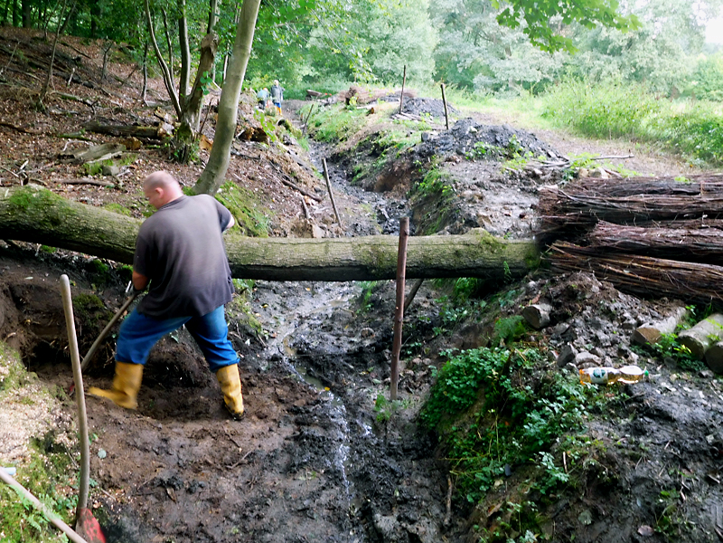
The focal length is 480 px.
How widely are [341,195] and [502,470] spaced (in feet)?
28.4

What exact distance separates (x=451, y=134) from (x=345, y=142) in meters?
5.24

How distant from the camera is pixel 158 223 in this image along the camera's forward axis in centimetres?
354

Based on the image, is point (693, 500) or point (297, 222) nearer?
point (693, 500)

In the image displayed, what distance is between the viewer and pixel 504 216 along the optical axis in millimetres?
7242

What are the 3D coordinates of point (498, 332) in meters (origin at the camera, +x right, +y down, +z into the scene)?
(1.29, 0.57, 4.53)

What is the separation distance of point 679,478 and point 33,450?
3.66 m

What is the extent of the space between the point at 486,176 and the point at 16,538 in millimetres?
8375

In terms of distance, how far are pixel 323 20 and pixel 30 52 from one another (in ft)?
25.1

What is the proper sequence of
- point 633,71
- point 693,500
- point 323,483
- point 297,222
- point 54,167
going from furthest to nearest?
point 633,71
point 297,222
point 54,167
point 323,483
point 693,500

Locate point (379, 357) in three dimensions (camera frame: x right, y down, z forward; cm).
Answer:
(20, 98, 555)

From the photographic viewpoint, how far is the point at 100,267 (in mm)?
4945

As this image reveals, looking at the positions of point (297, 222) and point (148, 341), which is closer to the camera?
point (148, 341)

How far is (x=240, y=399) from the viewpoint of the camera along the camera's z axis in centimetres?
418

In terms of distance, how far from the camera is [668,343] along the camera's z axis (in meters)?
3.71

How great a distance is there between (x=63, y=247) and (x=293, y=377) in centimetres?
257

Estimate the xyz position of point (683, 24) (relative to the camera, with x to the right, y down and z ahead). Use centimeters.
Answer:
(1600, -1223, 2392)

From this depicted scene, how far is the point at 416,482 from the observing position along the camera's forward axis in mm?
3707

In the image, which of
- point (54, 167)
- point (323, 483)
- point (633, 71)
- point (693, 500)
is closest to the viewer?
point (693, 500)

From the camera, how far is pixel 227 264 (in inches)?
157

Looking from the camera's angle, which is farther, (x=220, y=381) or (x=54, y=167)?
(x=54, y=167)

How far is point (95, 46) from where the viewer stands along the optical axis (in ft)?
46.3

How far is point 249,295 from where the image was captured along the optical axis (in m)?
6.54
